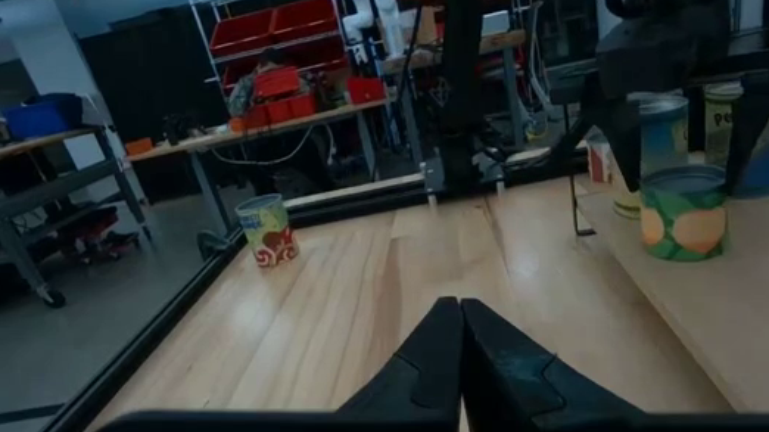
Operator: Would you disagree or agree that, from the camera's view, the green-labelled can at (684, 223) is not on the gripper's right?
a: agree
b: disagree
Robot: b
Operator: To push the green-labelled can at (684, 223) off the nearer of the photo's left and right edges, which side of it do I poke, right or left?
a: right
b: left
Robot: b
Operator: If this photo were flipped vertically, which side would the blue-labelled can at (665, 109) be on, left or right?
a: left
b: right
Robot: b
